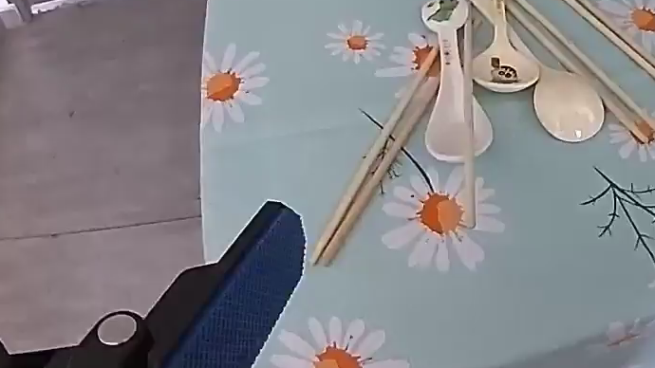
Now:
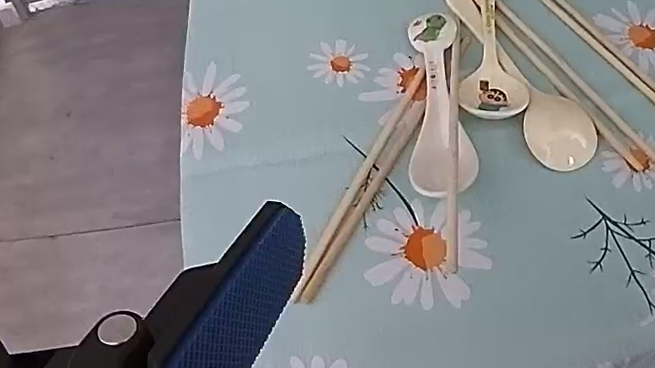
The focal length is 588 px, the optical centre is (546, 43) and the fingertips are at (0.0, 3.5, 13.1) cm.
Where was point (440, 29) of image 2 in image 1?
[453, 10]
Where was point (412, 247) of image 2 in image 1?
[428, 212]
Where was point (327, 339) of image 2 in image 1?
[345, 299]
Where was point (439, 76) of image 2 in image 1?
[453, 53]
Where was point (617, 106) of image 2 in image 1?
[623, 84]
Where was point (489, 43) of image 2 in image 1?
[499, 24]
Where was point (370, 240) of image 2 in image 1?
[387, 206]
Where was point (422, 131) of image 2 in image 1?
[437, 103]
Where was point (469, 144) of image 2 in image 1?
[483, 115]
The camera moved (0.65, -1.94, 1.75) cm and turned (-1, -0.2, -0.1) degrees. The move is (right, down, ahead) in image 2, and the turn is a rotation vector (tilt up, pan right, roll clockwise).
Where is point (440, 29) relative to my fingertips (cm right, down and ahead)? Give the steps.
In image 1: (453, 10)
Lens distortion: small
With the camera's turn undone = (453, 10) rotated by (1, 0.2, 0.1) degrees = (455, 0)
Disparity in y = 0 − 29 = -29 px
Pixels from centre = 0 − 43 = -43 px
Depth = (focal length × move down − pixels from centre × move ahead) ÷ disparity = (588 × (-1.94) − (-43) × 1.75) ÷ (-29) = (-1140.72 − (-75.25)) ÷ (-29) = -1065.47 ÷ (-29) = 36.7 cm
Right of the camera = (x − centre x) × depth ÷ focal length = (440 − 546) × 36.7 ÷ 588 = -6.6 cm
Down from the camera = (y − centre y) × depth ÷ focal length = (29 − 43) × 36.7 ÷ 588 = -0.9 cm
From the fingertips = (right, down, depth) − fingertips = (-6.6, -0.9, 36.7) − (0.0, 3.5, 13.1) = (-6.6, -4.4, 23.6) cm
Between the fingers? no
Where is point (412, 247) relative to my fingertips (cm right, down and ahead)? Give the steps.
In image 1: (428, 212)
Lens distortion: too large to triangulate
Depth ≈ 27.7 cm
Right of the camera ≈ -6.7 cm
Down from the camera ≈ 10.2 cm
From the fingertips = (right, down, depth) − fingertips = (-6.7, 10.2, 27.7) − (0.0, 3.5, 13.1) = (-6.7, 6.7, 14.6) cm
Between the fingers? no
